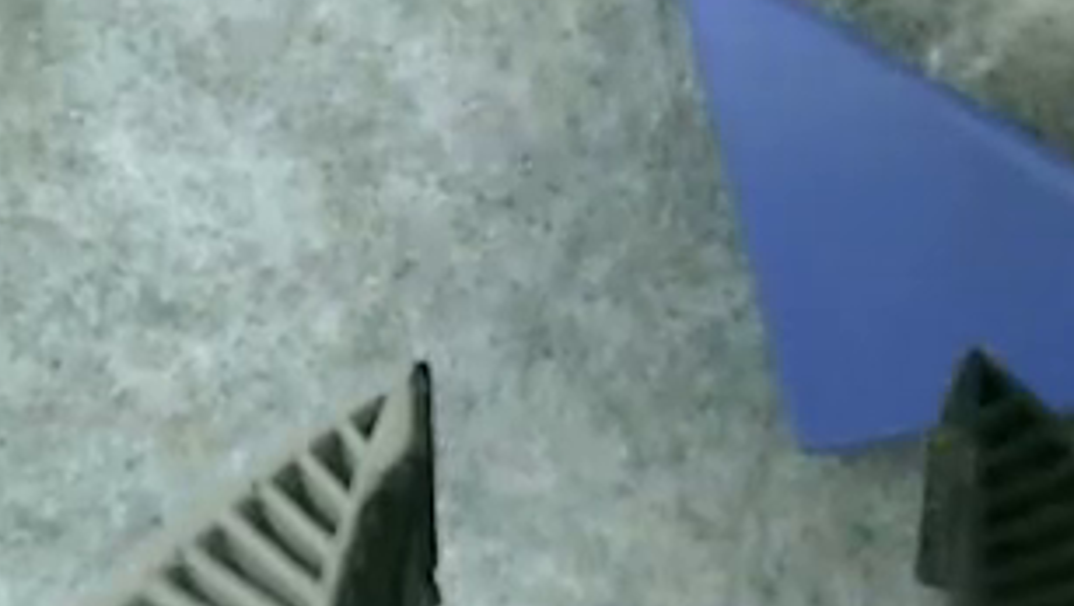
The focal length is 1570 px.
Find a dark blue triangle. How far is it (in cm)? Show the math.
Location: (914, 232)
Edges: (846, 446), (1028, 138)
Apparent span = sqrt((1028 - 846)^2 + (446 - 138)^2) = 358 px
Actual span ≈ 3.1 cm
Depth = focal length * actual span / apparent span = 1570 * 3.1 / 358 = 13.6 cm
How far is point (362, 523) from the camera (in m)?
0.106
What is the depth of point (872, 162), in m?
0.137
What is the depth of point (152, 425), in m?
0.153
